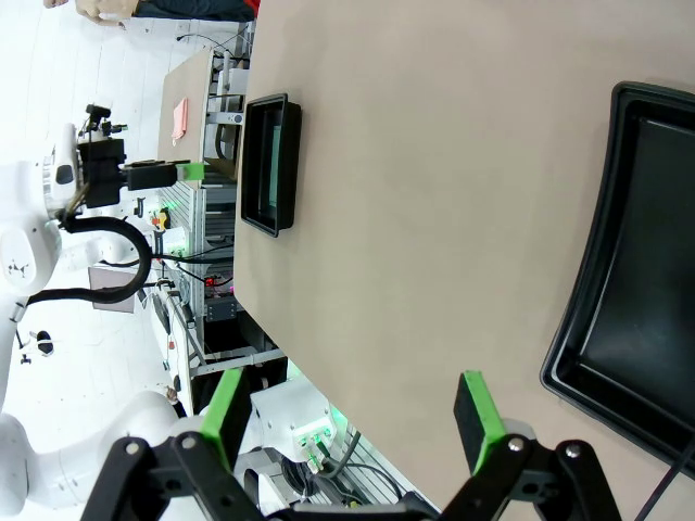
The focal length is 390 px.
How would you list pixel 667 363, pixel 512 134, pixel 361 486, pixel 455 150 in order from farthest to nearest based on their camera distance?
pixel 361 486
pixel 455 150
pixel 512 134
pixel 667 363

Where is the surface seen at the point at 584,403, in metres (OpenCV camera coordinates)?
(0.143, 0.080, 0.195)

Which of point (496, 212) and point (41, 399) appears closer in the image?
point (496, 212)

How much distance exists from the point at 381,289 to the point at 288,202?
19.3 centimetres

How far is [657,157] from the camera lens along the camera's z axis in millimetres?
168

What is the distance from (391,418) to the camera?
1.281 feet

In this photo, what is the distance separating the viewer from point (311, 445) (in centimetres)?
72.9

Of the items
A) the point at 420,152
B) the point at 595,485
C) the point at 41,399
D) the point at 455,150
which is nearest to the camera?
the point at 595,485

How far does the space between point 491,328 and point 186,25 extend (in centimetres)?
340.7

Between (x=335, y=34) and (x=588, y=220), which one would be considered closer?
(x=588, y=220)

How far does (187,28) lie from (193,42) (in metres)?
0.143

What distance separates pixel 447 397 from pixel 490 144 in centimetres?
21.6

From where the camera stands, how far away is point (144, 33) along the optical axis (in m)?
2.389

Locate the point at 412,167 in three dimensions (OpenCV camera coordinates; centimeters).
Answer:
(5.8, -9.2, 33.6)

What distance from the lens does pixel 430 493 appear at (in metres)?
0.349

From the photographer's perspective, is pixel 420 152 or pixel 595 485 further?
pixel 420 152

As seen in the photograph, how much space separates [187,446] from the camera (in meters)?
0.089

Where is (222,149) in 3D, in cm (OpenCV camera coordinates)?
(-75.6, -73.3, 218.6)

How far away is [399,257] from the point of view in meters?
0.362

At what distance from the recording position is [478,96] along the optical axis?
269mm

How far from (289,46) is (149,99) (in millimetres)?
2803

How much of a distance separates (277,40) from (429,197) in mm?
396

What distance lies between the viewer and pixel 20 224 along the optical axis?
34.3 centimetres
